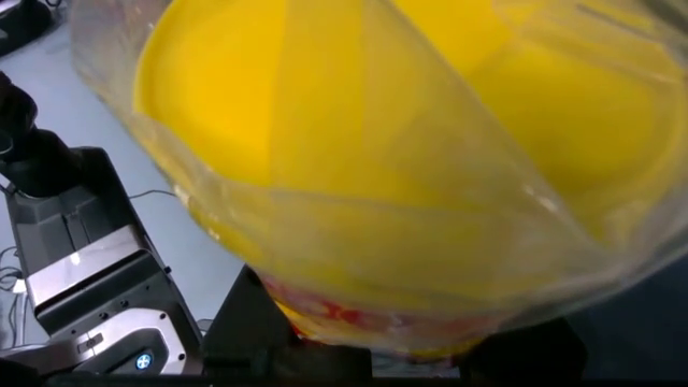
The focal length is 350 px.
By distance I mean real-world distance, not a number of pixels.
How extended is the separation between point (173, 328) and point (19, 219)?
30.4 cm

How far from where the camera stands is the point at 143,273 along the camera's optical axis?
19.48 inches

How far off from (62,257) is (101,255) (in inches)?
2.16

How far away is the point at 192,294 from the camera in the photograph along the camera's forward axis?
50.67 inches

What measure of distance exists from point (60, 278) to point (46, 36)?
108.83 inches

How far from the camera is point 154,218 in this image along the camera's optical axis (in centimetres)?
150.8

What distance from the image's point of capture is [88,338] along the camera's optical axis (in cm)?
45.3

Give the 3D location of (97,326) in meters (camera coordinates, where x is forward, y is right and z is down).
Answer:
(0.461, -0.318, 0.172)

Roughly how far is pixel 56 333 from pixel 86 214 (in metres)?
0.167

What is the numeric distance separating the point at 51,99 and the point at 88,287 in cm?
210.5

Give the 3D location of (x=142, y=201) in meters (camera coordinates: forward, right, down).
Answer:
(1.573, -0.883, 0.030)

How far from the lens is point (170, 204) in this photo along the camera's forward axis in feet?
5.002

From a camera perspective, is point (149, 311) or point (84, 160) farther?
point (84, 160)

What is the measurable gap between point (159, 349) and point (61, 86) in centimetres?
227.6

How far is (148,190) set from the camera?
1.595 metres

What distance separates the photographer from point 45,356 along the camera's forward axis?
1.428 feet

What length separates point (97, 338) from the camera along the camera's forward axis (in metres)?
0.451

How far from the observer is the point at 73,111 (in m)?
1.908

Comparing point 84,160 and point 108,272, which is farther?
point 84,160

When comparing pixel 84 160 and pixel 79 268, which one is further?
pixel 84 160

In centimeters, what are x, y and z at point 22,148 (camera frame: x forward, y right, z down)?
(49.1, -44.2, -6.4)
